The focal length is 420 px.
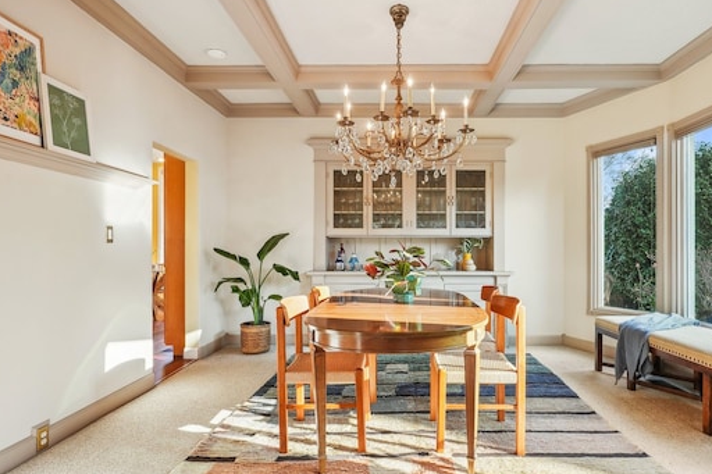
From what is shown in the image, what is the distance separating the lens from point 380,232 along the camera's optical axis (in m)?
4.73

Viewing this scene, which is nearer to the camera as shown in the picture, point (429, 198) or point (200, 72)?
point (200, 72)

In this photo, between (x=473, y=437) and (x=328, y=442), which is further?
(x=328, y=442)

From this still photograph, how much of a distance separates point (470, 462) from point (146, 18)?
11.3ft

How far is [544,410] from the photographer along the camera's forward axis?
2724 millimetres

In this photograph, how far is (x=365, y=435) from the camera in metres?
2.23

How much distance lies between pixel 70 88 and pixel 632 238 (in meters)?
4.66

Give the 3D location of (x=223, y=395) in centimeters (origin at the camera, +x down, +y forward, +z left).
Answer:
(120, 324, 99)

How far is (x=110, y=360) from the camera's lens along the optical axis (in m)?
2.94

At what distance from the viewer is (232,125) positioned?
503cm

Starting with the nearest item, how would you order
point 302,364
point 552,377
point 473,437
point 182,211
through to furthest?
point 473,437, point 302,364, point 552,377, point 182,211

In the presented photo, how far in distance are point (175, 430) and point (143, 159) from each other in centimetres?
201

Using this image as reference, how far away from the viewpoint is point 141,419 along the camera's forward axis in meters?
2.82

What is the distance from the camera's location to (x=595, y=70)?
143 inches

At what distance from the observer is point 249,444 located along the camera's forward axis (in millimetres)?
2380

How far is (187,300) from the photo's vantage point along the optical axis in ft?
14.4

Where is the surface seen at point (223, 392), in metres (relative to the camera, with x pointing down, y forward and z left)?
(1.21, 3.30, 1.01)

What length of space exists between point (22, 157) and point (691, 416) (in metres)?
4.19

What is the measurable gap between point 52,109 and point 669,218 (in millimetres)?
4563

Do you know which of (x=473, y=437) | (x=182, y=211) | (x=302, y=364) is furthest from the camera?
(x=182, y=211)

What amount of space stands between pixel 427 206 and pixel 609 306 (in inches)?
85.9

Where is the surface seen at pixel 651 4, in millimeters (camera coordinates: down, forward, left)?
(-1499, 2690, -1916)
